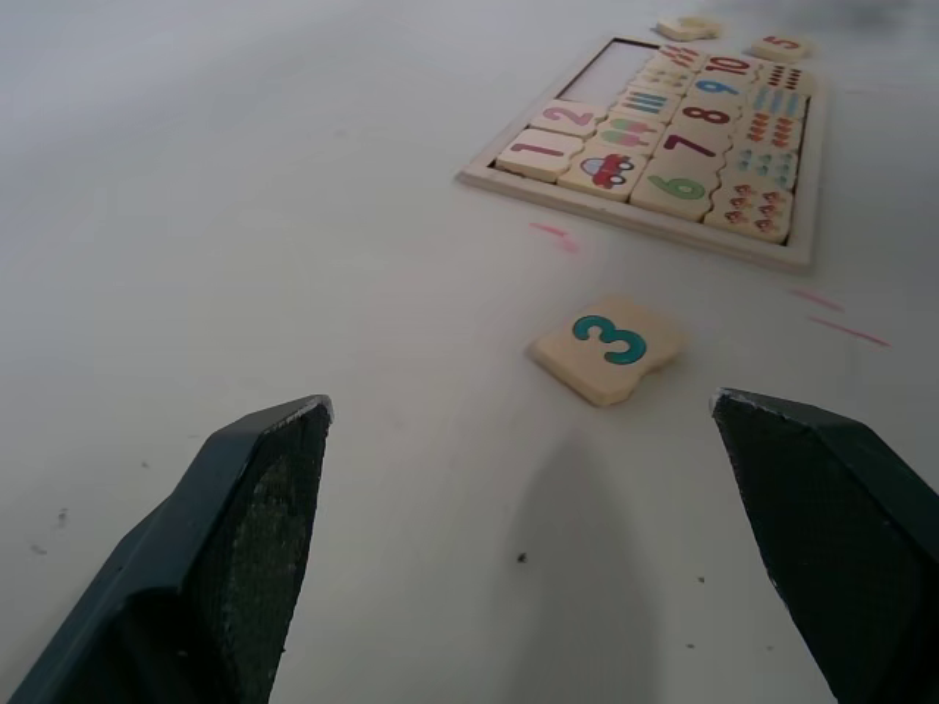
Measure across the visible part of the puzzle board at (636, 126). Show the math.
Real size ≈ 12.8 cm
Opposite edges: (537, 100), (817, 175)
Size in pixels = √((817 − 537)² + (175 − 100)²) = 290 px
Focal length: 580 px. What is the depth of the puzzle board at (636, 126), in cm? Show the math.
Depth = focal length × real size ÷ size in pixels = 580 × 12.8 ÷ 290 = 25.6 cm
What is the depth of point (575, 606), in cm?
11.3
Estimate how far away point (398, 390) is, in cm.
14.9
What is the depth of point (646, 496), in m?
0.13
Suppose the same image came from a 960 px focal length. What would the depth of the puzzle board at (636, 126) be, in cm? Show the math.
Depth = focal length × real size ÷ size in pixels = 960 × 12.8 ÷ 290 = 42.4 cm
